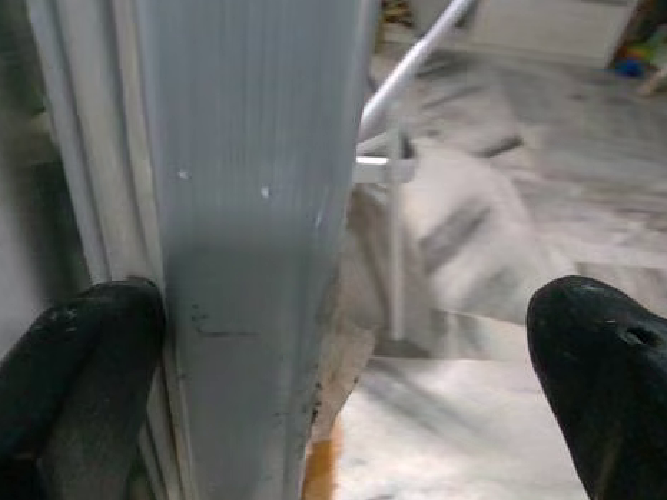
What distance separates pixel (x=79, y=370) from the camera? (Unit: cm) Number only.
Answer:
6.7
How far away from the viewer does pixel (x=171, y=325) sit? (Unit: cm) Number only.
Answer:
9.8
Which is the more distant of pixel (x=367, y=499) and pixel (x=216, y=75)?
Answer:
pixel (x=367, y=499)
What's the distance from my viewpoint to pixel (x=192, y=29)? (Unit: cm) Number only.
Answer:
7.0
